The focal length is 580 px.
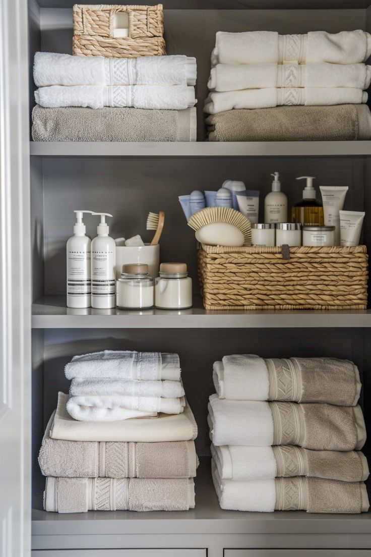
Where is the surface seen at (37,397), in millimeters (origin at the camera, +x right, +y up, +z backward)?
(-365, -292, -1417)

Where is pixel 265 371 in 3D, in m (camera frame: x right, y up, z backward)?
(0.18, -0.21, -1.33)

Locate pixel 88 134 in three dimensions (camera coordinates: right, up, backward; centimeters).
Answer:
(-21, 32, -128)

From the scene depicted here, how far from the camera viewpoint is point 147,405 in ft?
4.23

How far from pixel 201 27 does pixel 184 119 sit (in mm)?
355

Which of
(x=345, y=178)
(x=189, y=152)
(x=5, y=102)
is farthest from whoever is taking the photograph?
(x=345, y=178)

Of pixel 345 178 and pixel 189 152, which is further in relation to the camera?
pixel 345 178

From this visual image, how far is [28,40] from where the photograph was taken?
51.2 inches

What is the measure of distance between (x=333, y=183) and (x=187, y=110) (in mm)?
462

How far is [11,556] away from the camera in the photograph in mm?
1086

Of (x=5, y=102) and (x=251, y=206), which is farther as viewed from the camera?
(x=251, y=206)

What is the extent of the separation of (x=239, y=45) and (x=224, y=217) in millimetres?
388

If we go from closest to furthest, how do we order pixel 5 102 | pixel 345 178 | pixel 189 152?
pixel 5 102, pixel 189 152, pixel 345 178

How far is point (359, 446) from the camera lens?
51.9 inches

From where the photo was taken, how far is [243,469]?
4.09 feet

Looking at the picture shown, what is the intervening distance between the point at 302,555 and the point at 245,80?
41.1 inches

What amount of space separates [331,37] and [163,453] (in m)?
1.01

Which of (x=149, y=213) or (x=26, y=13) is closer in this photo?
(x=26, y=13)

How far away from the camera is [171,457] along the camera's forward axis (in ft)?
4.11

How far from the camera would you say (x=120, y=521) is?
1.21m

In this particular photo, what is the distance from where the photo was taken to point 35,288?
4.56 feet

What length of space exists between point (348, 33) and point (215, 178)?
0.46 metres

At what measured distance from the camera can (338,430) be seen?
130cm
